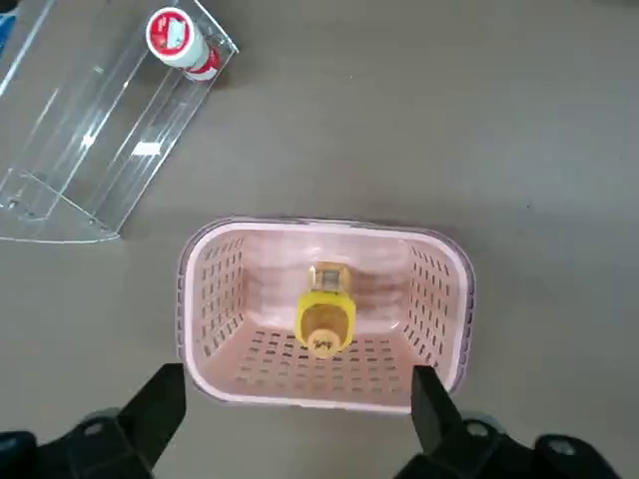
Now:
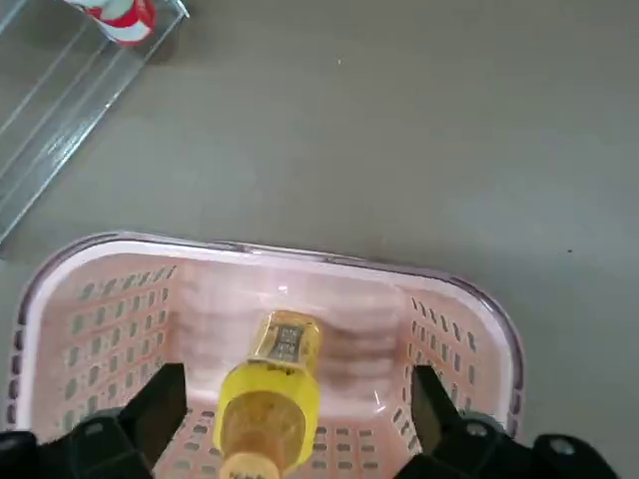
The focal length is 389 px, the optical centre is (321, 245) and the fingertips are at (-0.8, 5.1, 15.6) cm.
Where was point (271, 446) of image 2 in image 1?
[333, 327]
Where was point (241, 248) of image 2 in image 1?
[302, 222]
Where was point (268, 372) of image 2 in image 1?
[324, 294]
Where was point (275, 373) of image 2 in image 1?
[328, 294]
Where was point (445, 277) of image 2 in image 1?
[430, 233]
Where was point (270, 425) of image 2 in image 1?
[331, 319]
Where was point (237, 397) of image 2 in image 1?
[309, 307]
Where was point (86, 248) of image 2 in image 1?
[214, 229]
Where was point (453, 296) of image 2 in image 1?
[432, 243]
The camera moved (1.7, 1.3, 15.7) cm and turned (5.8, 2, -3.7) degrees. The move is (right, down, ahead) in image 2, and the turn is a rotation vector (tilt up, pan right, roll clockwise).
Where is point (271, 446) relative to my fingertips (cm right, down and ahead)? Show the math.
Match in image 1: (333, 327)
Lens distortion: small
With the camera's turn undone = (333, 327) rotated by (-5.8, -2, 3.7) degrees = (313, 369)
Disparity in y = 369 − 446 = -77 px
Pixels from centre = 369 − 245 = 124 px
Depth = (focal length × move down − pixels from centre × move ahead) ÷ disparity = (389 × 1.3 − 124 × 15.7) ÷ (-77) = (505.7 − 1946.8) ÷ (-77) = -1441.1 ÷ (-77) = 18.7 cm
Right of the camera = (x − centre x) × depth ÷ focal length = (271 − 321) × 18.7 ÷ 389 = -2.4 cm
Down from the camera = (y − centre y) × depth ÷ focal length = (446 − 245) × 18.7 ÷ 389 = 9.7 cm
From the fingertips = (right, down, depth) − fingertips = (-2.4, 9.7, 18.7) − (-0.8, 5.1, 15.6) = (-1.6, 4.6, 3.1) cm
Between the fingers? no
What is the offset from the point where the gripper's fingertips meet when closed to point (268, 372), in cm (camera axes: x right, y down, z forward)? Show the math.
Match in image 1: (324, 294)
Lens distortion: small
With the camera's turn undone = (324, 294) rotated by (-5.8, -2, 3.7) degrees = (306, 334)
Disparity in x = 306 − 268 = 38 px
Pixels from centre = 306 − 321 = -15 px
Depth = (focal length × move right − pixels from centre × move ahead) ÷ disparity = (389 × 1.7 − (-15) × 15.7) ÷ 38 = (661.3 − (-235.5)) ÷ 38 = 896.8 ÷ 38 = 23.6 cm
Right of the camera = (x − centre x) × depth ÷ focal length = (268 − 321) × 23.6 ÷ 389 = -3.2 cm
Down from the camera = (y − centre y) × depth ÷ focal length = (372 − 245) × 23.6 ÷ 389 = 7.7 cm
From the fingertips = (right, down, depth) − fingertips = (-3.2, 7.7, 23.6) − (-0.8, 5.1, 15.6) = (-2.4, 2.6, 8.0) cm
Between the fingers? no
